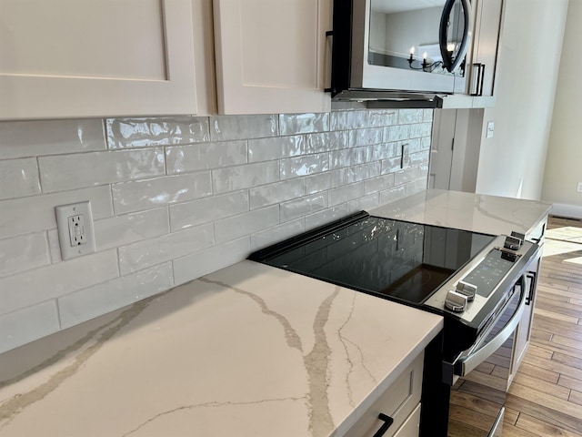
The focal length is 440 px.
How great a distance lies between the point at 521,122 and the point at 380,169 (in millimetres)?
2871

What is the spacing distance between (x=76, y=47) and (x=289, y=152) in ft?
2.97

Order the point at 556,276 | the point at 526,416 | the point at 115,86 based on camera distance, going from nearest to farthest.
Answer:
the point at 115,86, the point at 526,416, the point at 556,276

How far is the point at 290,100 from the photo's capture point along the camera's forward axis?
3.42ft

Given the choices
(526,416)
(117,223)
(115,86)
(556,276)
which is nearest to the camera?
(115,86)

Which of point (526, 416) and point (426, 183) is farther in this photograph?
point (426, 183)

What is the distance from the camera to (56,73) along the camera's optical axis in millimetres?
628

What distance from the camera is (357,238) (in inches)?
65.1

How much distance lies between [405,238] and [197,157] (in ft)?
2.79

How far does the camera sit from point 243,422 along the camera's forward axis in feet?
2.31

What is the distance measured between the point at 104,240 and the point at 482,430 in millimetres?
1214

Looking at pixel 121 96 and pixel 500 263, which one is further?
pixel 500 263

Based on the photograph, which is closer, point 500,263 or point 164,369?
point 164,369

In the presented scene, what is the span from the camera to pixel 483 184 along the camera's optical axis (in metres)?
3.50

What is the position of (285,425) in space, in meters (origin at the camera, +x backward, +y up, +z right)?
(-0.70, -0.33, -0.01)

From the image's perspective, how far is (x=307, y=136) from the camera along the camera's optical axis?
5.14 feet

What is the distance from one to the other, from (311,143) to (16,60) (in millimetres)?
1093

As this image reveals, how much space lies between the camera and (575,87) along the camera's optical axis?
5023 millimetres

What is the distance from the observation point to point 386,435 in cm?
94

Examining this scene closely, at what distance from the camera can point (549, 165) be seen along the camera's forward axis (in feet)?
17.4

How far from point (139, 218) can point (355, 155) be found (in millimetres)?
1032

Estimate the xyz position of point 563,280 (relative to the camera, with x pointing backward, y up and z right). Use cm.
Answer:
(-348, -49, 213)

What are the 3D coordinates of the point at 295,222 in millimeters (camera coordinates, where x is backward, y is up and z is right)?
(-1568, -14, 14)
